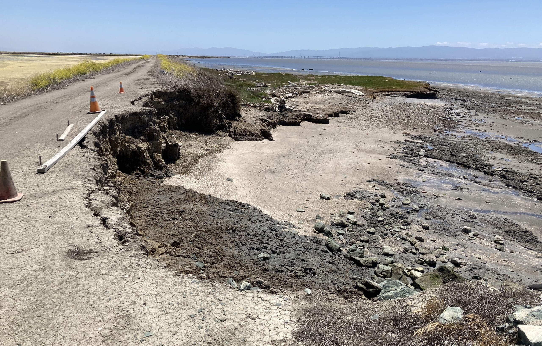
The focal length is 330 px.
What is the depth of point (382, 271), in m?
6.62
